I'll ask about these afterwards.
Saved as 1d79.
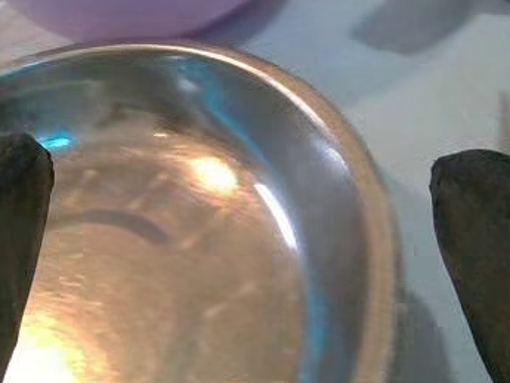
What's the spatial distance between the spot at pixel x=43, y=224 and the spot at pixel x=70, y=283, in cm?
5.8 cm
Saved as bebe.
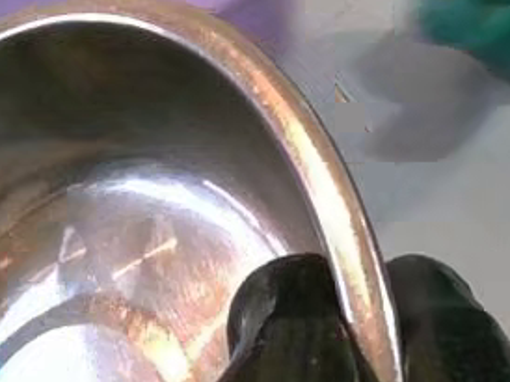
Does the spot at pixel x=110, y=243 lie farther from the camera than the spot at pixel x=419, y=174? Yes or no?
no
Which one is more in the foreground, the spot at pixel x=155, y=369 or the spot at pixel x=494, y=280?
the spot at pixel x=155, y=369
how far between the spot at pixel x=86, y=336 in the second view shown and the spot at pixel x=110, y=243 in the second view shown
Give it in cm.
1.9 cm
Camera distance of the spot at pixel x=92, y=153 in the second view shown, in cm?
15.6 cm
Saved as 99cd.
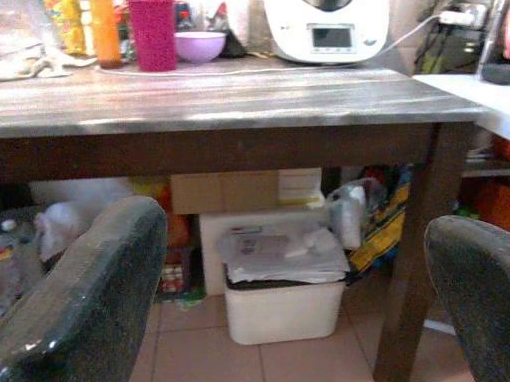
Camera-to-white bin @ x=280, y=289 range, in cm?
95.9 cm
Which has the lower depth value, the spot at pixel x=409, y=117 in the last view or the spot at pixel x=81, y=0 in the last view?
the spot at pixel x=409, y=117 in the last view
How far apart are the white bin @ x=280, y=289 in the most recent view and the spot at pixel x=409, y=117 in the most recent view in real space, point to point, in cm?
53.2 cm
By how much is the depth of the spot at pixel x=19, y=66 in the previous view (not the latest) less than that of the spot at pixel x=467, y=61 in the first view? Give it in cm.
4.6 cm
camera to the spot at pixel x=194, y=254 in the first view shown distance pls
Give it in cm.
14.9 cm
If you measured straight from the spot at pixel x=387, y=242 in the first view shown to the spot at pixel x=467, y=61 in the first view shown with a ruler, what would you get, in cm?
10.0 cm
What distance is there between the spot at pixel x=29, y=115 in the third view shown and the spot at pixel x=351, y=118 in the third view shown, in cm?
44.2 cm
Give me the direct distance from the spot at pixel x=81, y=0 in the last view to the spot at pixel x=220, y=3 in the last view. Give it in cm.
35.1 cm
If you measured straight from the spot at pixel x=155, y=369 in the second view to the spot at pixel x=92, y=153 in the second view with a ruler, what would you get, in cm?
4.7 cm
